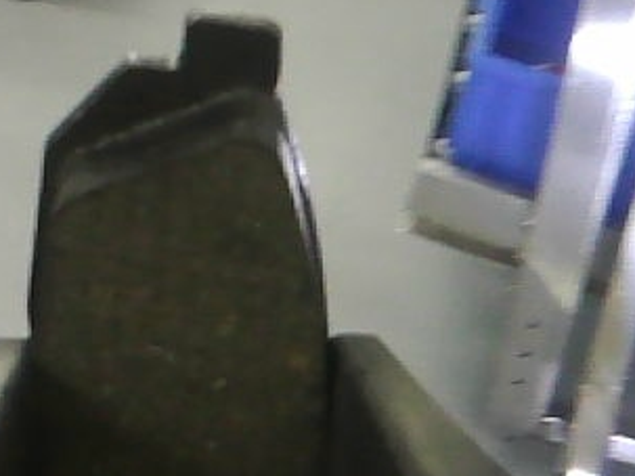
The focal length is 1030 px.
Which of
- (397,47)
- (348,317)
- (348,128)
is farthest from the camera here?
(397,47)

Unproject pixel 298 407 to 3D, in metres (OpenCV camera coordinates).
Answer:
(-0.002, 0.018, 0.113)

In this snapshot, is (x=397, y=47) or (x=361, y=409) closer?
(x=361, y=409)

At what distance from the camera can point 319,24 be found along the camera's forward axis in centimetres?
200.7

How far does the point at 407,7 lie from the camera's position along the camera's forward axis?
205.1 centimetres

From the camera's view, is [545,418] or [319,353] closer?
[319,353]

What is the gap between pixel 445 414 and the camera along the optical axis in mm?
107

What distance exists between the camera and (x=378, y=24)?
2009 millimetres

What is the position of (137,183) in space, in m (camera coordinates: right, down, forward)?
(-0.019, -0.006, 0.109)

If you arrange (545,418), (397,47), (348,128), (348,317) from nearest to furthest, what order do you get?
(545,418), (348,317), (348,128), (397,47)

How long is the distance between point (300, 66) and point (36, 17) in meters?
0.545

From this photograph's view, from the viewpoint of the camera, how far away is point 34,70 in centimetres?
185.5

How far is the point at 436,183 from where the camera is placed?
1146mm

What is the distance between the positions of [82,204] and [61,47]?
74.61 inches

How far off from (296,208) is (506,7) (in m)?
1.140

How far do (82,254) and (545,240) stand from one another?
3.310 ft

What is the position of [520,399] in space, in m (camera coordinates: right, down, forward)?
(0.237, 0.189, 1.295)

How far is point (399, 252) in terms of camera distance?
158.0 centimetres

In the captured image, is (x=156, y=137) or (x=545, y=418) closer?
(x=156, y=137)

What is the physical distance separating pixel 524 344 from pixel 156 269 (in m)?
1.136

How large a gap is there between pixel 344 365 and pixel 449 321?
1396 mm

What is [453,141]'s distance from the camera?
1130 millimetres

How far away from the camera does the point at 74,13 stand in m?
1.983
